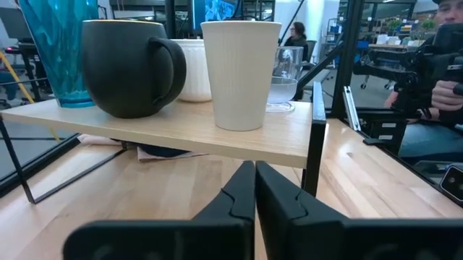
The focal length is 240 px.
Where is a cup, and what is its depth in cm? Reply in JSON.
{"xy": [240, 40], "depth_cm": 20.7}
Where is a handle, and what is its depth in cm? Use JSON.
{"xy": [156, 42], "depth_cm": 24.7}
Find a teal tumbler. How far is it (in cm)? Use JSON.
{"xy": [55, 16], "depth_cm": 28.7}
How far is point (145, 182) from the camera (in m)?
0.424
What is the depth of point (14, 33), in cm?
401.3
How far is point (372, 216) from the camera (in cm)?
34.7
